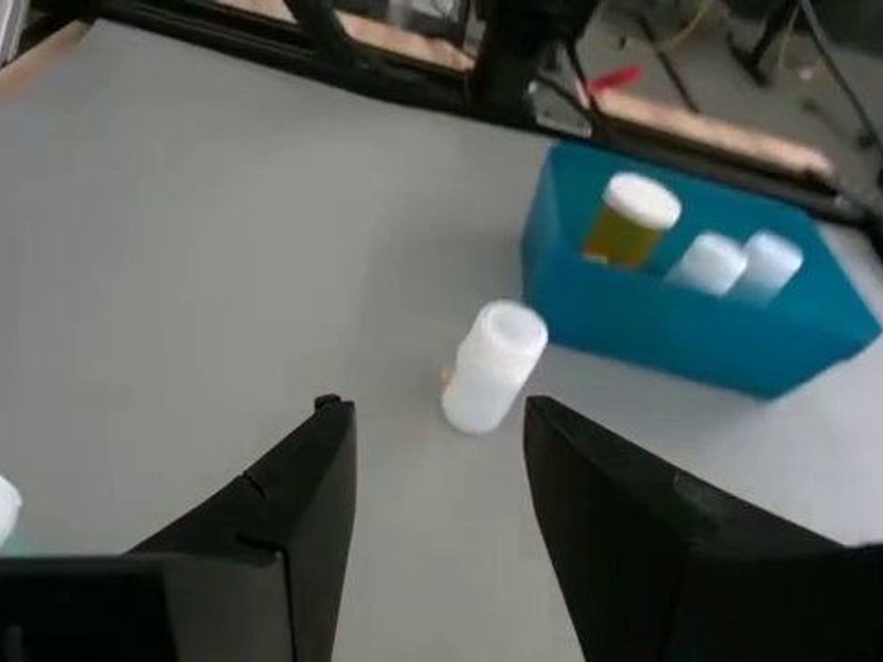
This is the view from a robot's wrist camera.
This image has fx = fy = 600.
- Give me the range from the camera to the blue bin at column 745, row 348.
(A) 9 inches
(B) 6 inches
(C) 13 inches
(D) 4 inches
- (C) 13 inches
- Exceeds 3 inches in width: the bottle at column 501, row 348?
(A) Yes
(B) No
- (B) No
